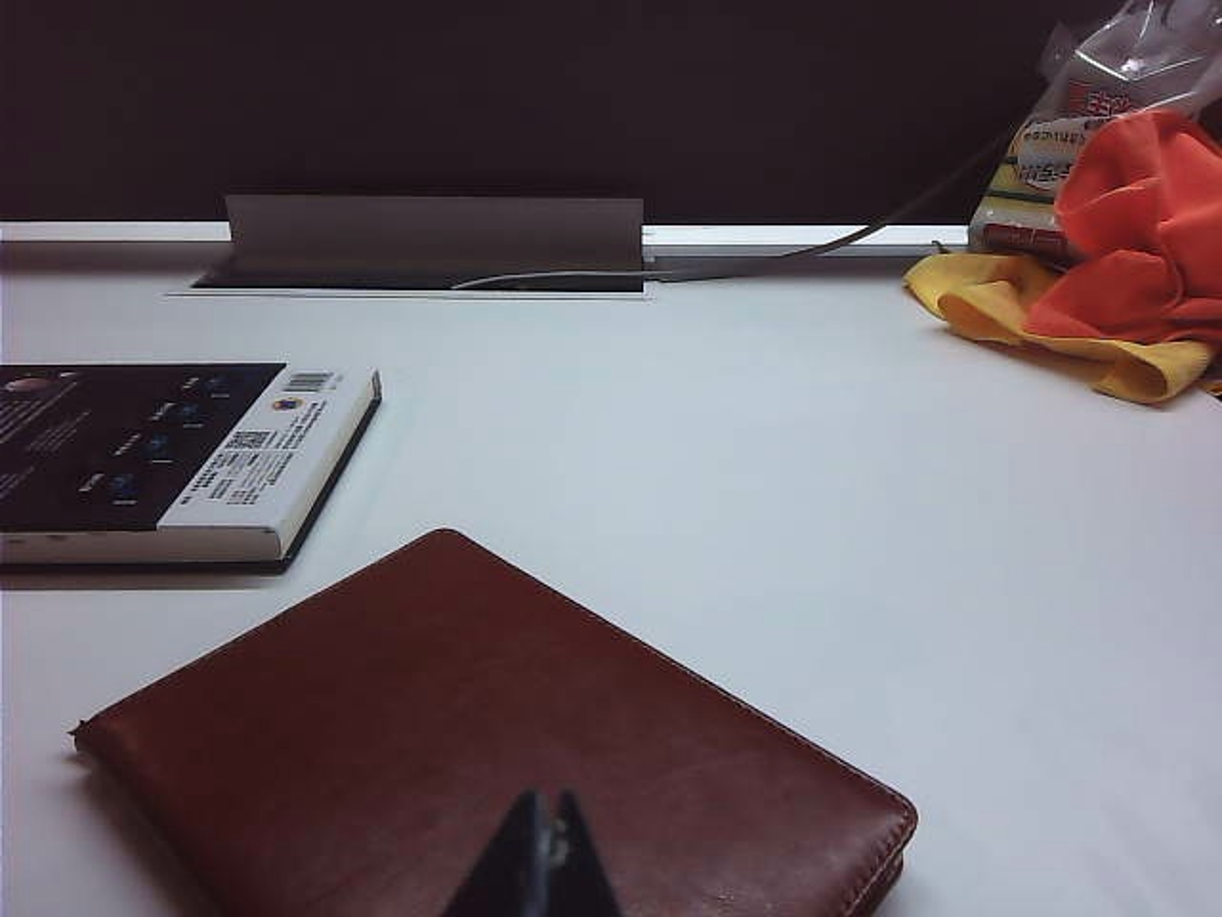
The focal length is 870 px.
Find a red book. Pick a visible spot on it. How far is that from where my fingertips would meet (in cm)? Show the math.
Where the fingertips would meet: pixel (540, 794), depth ~ 9.6 cm
Red book: pixel (476, 726), depth ~ 27.7 cm
Ahead = object depth - fingertip depth = 27.7 - 9.6 = 18.1 cm
Right of the fingertips ~ -3.7 cm
Down from the fingertips ~ 4.9 cm
Total distance = sqrt(ahead**2 + right**2 + down**2) = sqrt(18.1**2 + (-3.7)**2 + 4.9**2) = 19.1 cm
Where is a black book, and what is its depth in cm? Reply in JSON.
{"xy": [163, 447], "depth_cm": 43.5}
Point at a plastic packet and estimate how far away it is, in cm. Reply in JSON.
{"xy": [1098, 86], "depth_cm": 68.1}
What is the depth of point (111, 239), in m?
0.84
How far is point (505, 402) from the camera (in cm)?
53.6
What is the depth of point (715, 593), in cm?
37.2
